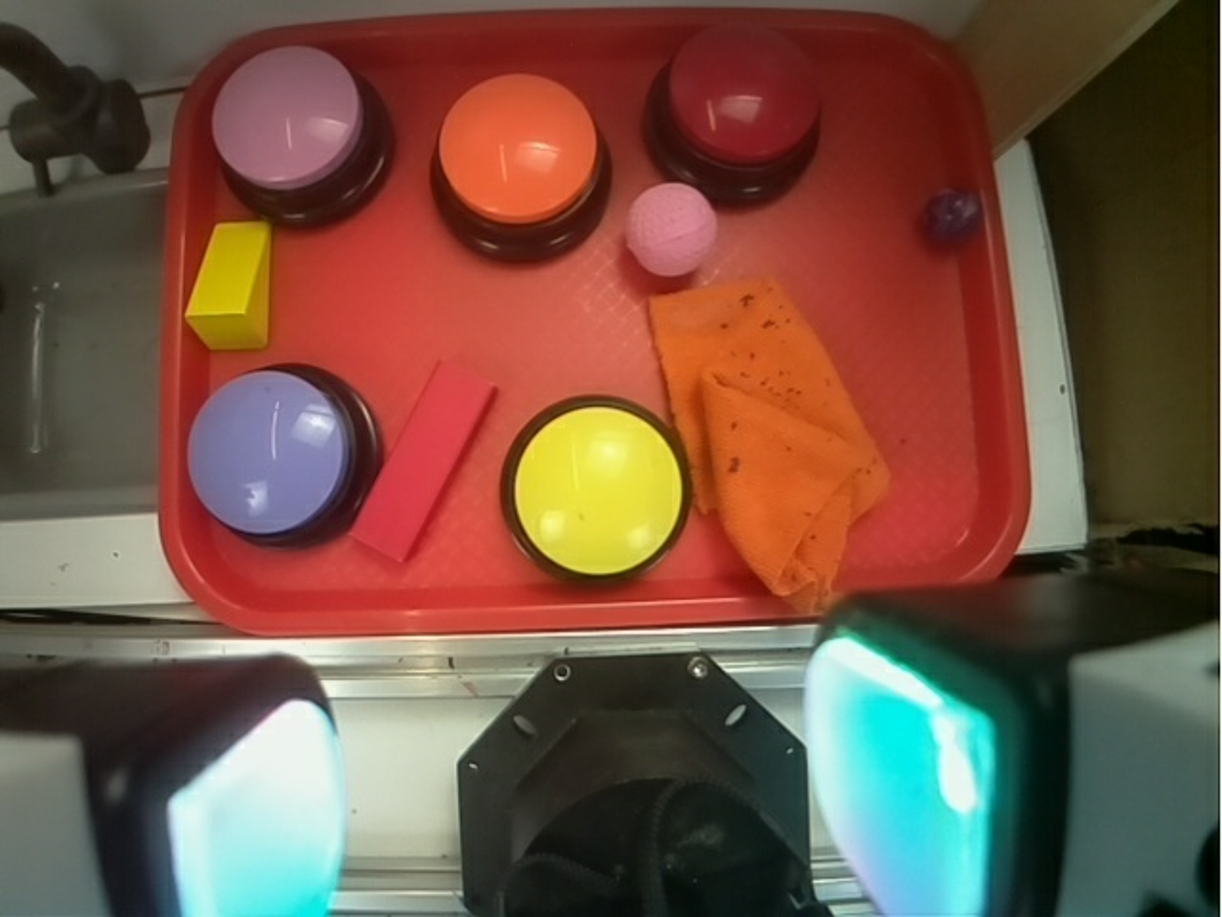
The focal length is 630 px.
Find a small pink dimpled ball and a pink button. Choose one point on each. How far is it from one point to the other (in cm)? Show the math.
Small pink dimpled ball: at (671, 230), depth: about 27.5 cm
Pink button: at (293, 128), depth: about 27.2 cm
Difference across the image: about 17.5 cm
Depth difference = 27.5 - 27.2 = 0.3 cm
Distance = sqrt(difference across the image^2 + depth difference^2) = sqrt(17.5^2 + 0.3^2) = 17.5 cm
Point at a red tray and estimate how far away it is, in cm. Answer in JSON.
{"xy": [594, 325], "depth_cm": 29.7}
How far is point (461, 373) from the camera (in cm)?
28.3
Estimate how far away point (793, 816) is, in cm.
26.1
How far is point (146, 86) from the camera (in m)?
0.311
